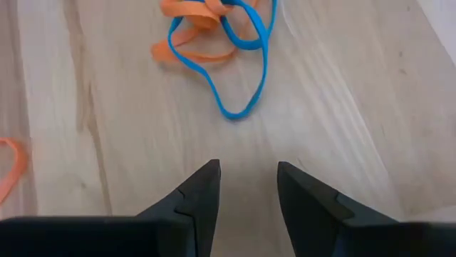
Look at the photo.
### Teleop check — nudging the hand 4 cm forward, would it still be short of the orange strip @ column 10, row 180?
no

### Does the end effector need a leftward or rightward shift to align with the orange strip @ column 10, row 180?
left

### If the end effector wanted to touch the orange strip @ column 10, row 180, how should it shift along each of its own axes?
left 14.6 cm, down 2.4 cm and forward 2.5 cm

